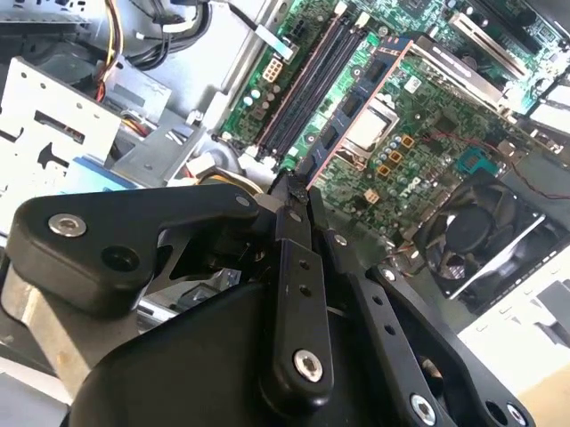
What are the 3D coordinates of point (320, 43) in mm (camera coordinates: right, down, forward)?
(31, -148, 304)

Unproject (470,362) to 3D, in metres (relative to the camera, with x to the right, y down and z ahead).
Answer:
(0.046, 0.037, 0.087)

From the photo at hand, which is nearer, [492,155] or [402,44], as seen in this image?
[402,44]

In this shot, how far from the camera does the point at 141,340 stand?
2.40 inches

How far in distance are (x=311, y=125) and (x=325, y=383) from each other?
313mm

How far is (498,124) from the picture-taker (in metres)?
0.347

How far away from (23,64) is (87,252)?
0.603 feet

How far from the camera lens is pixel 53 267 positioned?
0.063 m

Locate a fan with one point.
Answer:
(472,235)

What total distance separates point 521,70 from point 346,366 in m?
0.354

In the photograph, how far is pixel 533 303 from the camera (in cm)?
46.8

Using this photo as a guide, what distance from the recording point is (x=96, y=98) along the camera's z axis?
0.888 feet

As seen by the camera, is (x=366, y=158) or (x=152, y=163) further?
(x=366, y=158)

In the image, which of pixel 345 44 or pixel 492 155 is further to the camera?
pixel 492 155

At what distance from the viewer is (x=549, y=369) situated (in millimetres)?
540

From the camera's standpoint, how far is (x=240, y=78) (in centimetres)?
33.9

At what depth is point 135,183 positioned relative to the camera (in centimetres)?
22.3

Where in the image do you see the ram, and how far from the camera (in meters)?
(356, 101), 0.160 meters

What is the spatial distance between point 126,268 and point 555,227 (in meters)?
0.283
